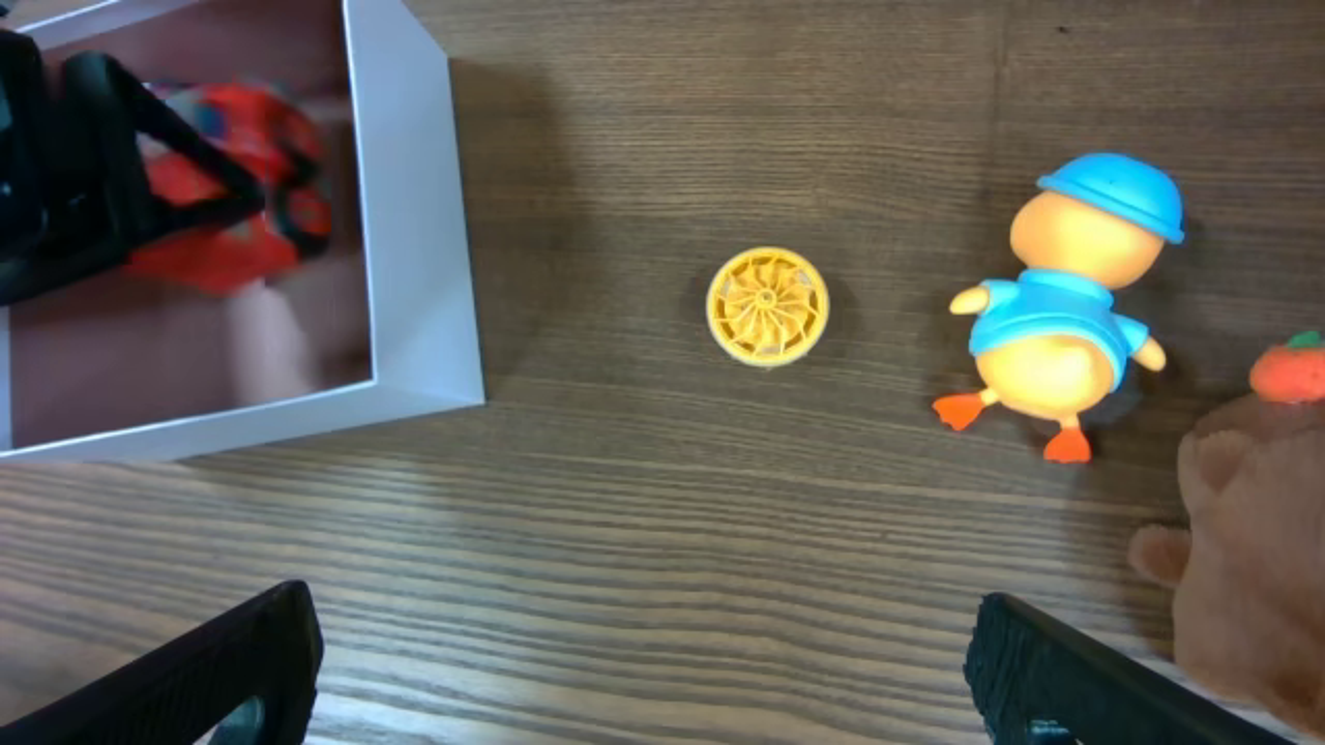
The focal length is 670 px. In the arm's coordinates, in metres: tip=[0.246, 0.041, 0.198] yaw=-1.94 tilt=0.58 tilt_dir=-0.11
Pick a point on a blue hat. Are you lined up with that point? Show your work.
Blue hat: at (1119, 189)
Where the gripper would land: (733, 507)
Error right in the image ~ 0.143 m
Error up in the image ~ 0.121 m
Image right, in the arm's axes = (cos(yaw), sin(yaw)) = (cos(-1.94), sin(-1.94)) = (-0.361, -0.933)
Image up, in the arm's axes = (-sin(yaw), cos(yaw)) = (0.933, -0.361)
Move = error right * image right + error up * image up = 0.143 * (-0.361, -0.933) + 0.121 * (0.933, -0.361) = (0.061, -0.177) m
Target = tip + move = (0.246, 0.041) + (0.061, -0.177) = (0.307, -0.136) m
Length of the move = sqrt(0.061**2 + (-0.177)**2) = 0.187 m
Lined up (within 0.02 m)? 0.187 >= 0.02, so no
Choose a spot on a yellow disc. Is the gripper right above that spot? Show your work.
Yellow disc: at (771, 307)
Where the gripper would land: (733, 507)
Error right in the image ~ 0.017 m
Error up in the image ~ 0.086 m
Image right, in the arm's axes = (cos(yaw), sin(yaw)) = (cos(-1.94), sin(-1.94)) = (-0.361, -0.933)
Image up, in the arm's axes = (-sin(yaw), cos(yaw)) = (0.933, -0.361)
Move = error right * image right + error up * image up = 0.017 * (-0.361, -0.933) + 0.086 * (0.933, -0.361) = (0.074, -0.047) m
Target = tip + move = (0.246, 0.041) + (0.074, -0.047) = (0.320, -0.006) m
Length of the move = sqrt(0.074**2 + (-0.047)**2) = 0.088 m
Lined up (within 0.02 m)? 0.088 >= 0.02, so no
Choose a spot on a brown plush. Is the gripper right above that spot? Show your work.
Brown plush: at (1253, 559)
Where the gripper would land: (733, 507)
Error right in the image ~ 0.174 m
Error up in the image ~ -0.010 m
Image right, in the arm's axes = (cos(yaw), sin(yaw)) = (cos(-1.94), sin(-1.94)) = (-0.361, -0.933)
Image up, in the arm's axes = (-sin(yaw), cos(yaw)) = (0.933, -0.361)
Move = error right * image right + error up * image up = 0.174 * (-0.361, -0.933) + (-0.010) * (0.933, -0.361) = (-0.072, -0.159) m
Target = tip + move = (0.246, 0.041) + (-0.072, -0.159) = (0.174, -0.118) m
Length of the move = sqrt((-0.072)**2 + (-0.159)**2) = 0.175 m
Lined up (within 0.02 m)? 0.175 >= 0.02, so no
